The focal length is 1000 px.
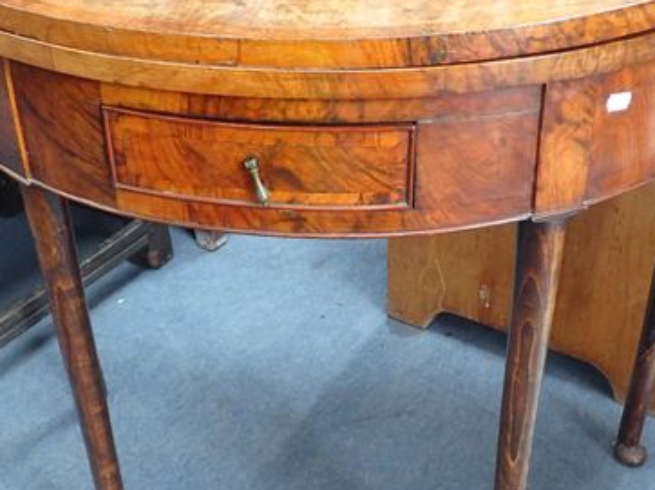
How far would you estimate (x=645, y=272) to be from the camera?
1451 millimetres

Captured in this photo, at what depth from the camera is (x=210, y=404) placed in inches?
63.1

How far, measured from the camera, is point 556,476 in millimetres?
1454

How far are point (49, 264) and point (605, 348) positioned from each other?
89 centimetres

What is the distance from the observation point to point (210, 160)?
0.81 metres

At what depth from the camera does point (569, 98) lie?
782mm

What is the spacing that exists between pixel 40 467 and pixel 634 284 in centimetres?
92

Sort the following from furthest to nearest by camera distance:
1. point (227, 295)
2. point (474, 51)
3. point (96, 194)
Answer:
point (227, 295) > point (96, 194) > point (474, 51)

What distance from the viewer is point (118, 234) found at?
1840mm

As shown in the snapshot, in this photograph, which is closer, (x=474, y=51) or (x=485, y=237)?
(x=474, y=51)

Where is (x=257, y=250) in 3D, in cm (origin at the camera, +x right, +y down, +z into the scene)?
(-14, 1, 198)

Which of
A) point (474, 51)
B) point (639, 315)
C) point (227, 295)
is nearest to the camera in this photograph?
point (474, 51)

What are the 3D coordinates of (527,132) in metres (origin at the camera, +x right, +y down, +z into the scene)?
(0.16, -0.09, 0.79)

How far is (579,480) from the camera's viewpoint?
1.45m

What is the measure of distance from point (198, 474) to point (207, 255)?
0.59 metres

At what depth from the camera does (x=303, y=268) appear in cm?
192

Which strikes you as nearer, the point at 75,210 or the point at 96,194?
the point at 96,194

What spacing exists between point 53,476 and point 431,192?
92cm

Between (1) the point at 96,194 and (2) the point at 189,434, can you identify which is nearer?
(1) the point at 96,194

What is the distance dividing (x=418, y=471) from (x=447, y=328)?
35 cm

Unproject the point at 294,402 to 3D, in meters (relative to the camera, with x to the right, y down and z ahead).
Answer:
(-0.05, 0.25, 1.60)

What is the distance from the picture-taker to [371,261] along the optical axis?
1934 millimetres

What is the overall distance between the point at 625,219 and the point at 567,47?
73 cm
